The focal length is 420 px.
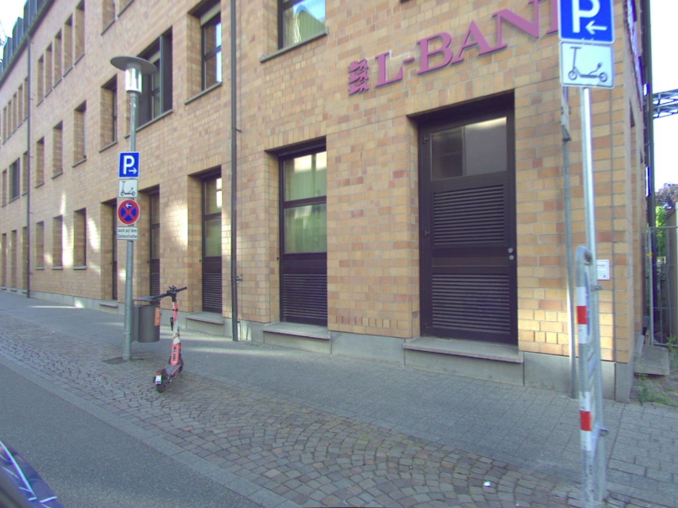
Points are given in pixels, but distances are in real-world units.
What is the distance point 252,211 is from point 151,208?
5585mm

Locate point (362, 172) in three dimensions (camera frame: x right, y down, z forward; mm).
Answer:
(368, -1203, 6446)

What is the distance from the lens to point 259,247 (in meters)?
7.90

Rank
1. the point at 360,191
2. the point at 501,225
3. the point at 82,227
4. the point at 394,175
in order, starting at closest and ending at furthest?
the point at 501,225 → the point at 394,175 → the point at 360,191 → the point at 82,227

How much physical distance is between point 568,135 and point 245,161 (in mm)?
5704

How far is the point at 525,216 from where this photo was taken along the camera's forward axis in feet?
16.3

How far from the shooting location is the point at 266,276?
25.6 ft

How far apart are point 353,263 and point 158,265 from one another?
6.41m

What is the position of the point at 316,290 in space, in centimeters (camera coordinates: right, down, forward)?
(-39, 64, 752)

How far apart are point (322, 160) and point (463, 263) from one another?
11.0ft

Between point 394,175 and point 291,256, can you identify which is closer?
point 394,175

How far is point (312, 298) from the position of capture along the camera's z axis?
754 centimetres

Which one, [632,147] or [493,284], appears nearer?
[632,147]

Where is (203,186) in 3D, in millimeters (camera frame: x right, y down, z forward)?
(-3231, -1562, 10159)

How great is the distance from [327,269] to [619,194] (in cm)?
443

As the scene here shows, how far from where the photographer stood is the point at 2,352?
7.90 meters

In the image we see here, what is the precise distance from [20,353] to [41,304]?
1360 cm

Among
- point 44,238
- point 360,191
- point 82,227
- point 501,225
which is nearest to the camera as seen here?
point 501,225

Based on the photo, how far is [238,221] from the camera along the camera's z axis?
27.3ft

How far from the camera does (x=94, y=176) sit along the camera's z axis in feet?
47.6

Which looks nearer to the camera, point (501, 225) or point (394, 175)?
point (501, 225)

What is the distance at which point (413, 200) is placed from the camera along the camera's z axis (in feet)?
20.0

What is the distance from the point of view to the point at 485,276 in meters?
5.62
